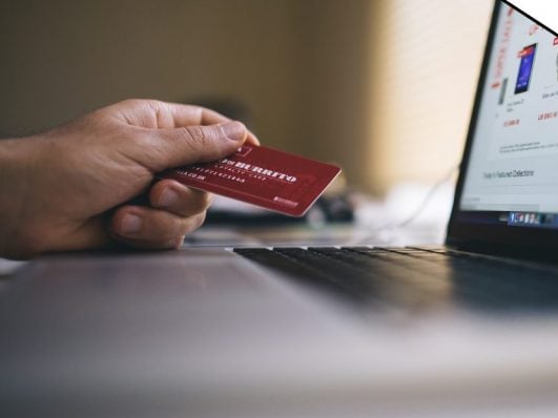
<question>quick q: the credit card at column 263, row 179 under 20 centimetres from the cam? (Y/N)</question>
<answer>N.</answer>
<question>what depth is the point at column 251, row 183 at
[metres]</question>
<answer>0.368 metres.</answer>
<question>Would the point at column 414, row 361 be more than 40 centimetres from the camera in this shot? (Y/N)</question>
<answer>N.</answer>
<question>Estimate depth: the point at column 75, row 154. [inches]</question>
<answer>13.5 inches.</answer>
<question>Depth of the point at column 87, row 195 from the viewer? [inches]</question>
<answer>13.9 inches.</answer>
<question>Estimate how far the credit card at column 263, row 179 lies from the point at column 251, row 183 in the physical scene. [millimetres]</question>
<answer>7 millimetres.</answer>
